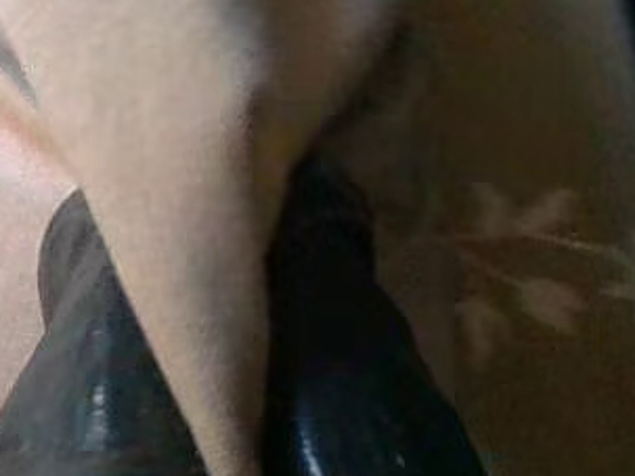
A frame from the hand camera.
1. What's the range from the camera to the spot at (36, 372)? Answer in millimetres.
57 millimetres.
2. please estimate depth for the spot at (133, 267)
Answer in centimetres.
5.8 centimetres.
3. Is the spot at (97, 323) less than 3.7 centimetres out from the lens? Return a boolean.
False
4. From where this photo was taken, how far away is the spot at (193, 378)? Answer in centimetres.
5.6 centimetres.
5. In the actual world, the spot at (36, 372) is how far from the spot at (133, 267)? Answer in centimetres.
1.0 centimetres.
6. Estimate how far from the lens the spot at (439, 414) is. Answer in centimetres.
5.9 centimetres.
